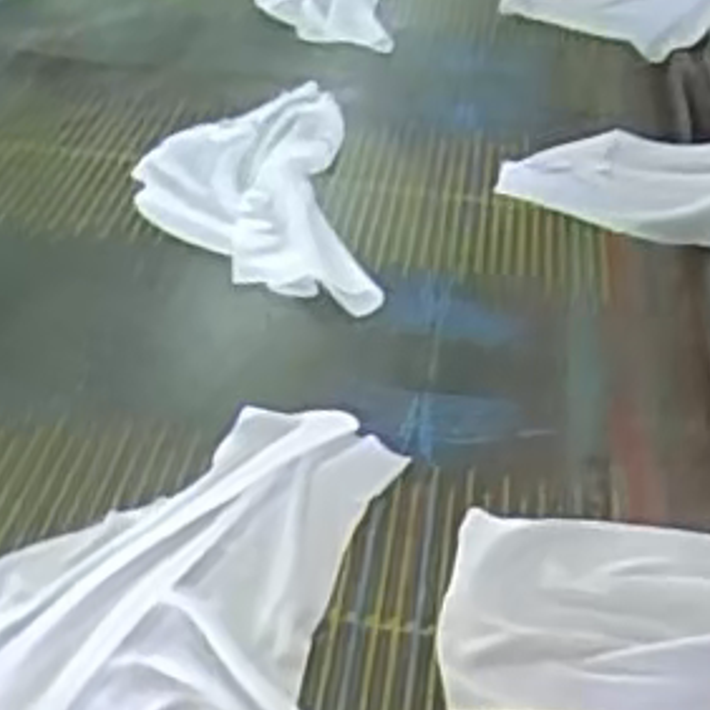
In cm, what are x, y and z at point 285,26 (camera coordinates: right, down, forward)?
(-6.8, -31.9, 137.6)

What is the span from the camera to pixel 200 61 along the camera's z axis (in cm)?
128.6

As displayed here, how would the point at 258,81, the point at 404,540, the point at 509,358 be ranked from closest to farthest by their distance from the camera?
the point at 404,540
the point at 509,358
the point at 258,81

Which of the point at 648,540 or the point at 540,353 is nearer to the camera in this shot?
the point at 648,540

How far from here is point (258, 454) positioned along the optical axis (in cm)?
77.5

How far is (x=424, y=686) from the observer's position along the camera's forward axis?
2.143 feet

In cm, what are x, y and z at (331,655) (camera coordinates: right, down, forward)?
(-1.1, 14.2, 66.2)

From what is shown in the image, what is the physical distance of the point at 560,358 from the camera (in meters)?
0.952

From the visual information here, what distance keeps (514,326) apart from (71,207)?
1.096 ft

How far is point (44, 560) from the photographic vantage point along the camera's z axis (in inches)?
26.98

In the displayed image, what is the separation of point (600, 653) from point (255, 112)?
0.641 meters

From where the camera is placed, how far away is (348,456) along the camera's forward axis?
2.606 feet

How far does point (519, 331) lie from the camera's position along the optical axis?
947 millimetres

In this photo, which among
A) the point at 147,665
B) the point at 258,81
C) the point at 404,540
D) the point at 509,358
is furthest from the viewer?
the point at 258,81

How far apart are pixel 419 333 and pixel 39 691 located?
0.394m

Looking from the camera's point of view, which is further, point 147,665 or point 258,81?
point 258,81

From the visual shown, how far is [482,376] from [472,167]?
24.4 centimetres

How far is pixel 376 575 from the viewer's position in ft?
2.346

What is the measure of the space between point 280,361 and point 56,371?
0.153 m

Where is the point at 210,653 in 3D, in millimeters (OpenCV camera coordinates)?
(-67, 138, 647)

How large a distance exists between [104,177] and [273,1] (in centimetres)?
42.7

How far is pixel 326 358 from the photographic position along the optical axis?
93.7 cm

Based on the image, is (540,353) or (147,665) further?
(540,353)
